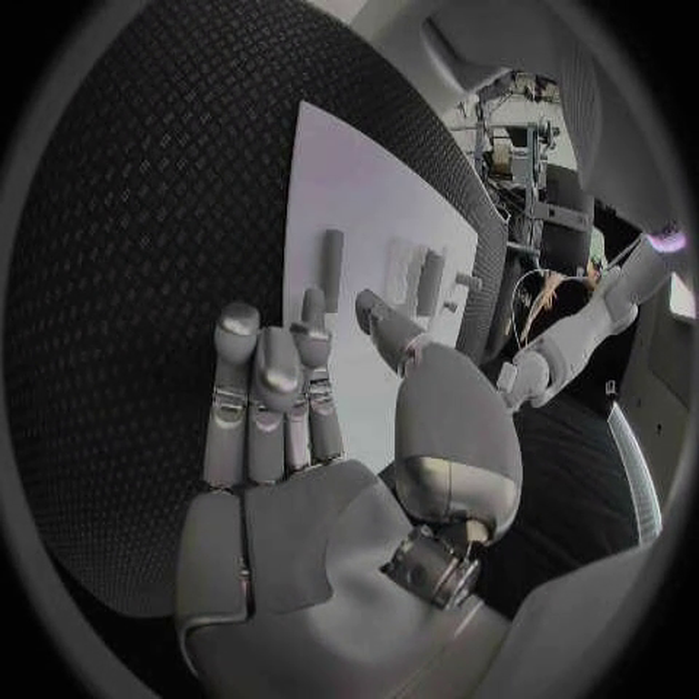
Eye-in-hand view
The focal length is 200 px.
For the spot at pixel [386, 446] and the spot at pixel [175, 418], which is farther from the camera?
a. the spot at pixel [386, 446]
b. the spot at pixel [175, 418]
a
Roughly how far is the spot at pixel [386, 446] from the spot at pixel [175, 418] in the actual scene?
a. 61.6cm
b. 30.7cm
b
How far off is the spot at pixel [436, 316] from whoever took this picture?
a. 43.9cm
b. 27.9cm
b
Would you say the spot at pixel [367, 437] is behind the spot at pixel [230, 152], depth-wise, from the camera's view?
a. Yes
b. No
a
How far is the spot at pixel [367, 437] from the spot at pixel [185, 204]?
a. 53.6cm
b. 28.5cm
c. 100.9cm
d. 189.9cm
b
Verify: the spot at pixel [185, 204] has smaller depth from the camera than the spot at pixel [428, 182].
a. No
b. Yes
b
